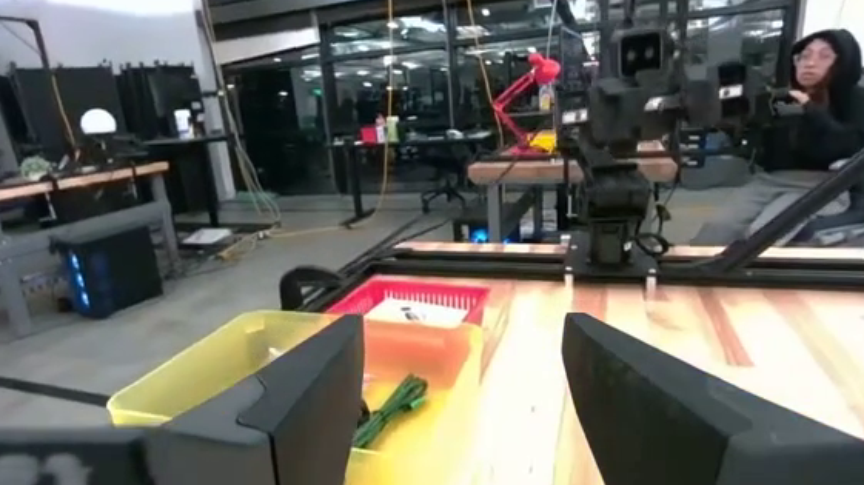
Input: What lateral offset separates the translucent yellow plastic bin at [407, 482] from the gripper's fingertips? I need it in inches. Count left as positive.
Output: +0.8
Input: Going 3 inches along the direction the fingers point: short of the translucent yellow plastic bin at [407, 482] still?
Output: yes
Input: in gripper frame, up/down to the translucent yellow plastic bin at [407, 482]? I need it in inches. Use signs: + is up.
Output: -6.9
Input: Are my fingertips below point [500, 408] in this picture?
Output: no
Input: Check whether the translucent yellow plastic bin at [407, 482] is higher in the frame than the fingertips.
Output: no
